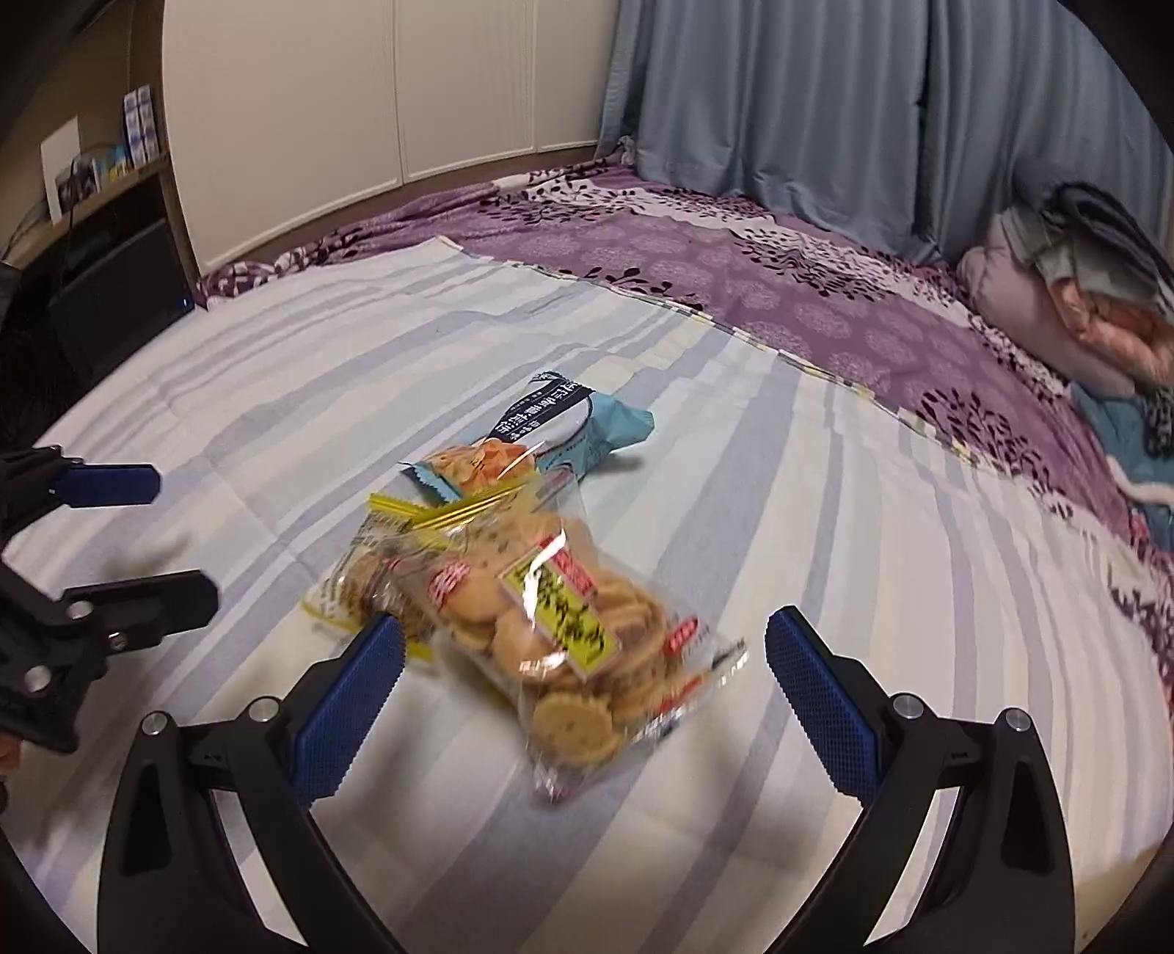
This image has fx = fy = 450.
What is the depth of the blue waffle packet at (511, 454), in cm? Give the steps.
True span ~ 9.2 cm
Edges: (439, 499), (609, 395)
Span in pixels = sqrt((609 - 439)**2 + (499 - 395)**2) = 199 px
Depth = focal length * true span / span in pixels = 450 * 9.2 / 199 = 20.8 cm
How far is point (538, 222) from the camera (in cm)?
76.6
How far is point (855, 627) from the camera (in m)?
0.170
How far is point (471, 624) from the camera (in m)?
0.117
